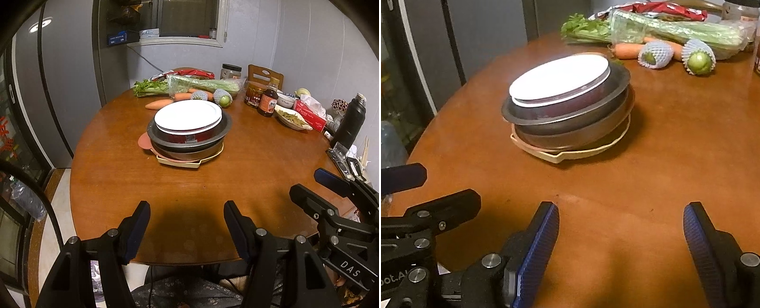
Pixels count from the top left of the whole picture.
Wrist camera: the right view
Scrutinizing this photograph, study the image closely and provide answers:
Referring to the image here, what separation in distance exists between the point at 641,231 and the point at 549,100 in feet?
0.48

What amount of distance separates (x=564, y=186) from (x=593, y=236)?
2.73 inches

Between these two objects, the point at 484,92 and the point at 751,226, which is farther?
the point at 484,92

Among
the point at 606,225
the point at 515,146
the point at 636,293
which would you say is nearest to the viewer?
the point at 636,293

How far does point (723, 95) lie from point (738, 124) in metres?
0.09

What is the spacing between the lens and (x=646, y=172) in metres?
0.28

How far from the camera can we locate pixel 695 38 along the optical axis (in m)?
0.43

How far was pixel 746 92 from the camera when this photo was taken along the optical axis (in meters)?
0.38

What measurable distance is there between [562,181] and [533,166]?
4.4 cm

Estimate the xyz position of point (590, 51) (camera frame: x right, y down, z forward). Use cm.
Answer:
(3.9, -22.6, 56.5)

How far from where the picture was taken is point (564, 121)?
0.812ft

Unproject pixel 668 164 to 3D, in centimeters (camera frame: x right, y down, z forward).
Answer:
(10.8, 1.2, 28.6)

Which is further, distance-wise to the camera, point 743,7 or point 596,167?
point 743,7

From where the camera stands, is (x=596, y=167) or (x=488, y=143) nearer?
(x=596, y=167)

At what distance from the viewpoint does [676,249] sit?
21.0 centimetres

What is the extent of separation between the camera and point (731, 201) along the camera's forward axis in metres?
0.23

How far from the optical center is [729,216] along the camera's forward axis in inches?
8.70

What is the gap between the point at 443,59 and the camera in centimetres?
131.1

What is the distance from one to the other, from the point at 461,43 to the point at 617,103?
1.18 metres

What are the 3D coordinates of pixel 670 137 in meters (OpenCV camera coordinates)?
(0.123, -0.020, 0.319)

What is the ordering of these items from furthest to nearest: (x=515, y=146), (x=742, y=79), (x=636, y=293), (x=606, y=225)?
(x=742, y=79), (x=515, y=146), (x=606, y=225), (x=636, y=293)

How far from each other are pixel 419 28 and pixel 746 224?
1.67m

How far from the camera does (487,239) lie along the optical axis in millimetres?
246
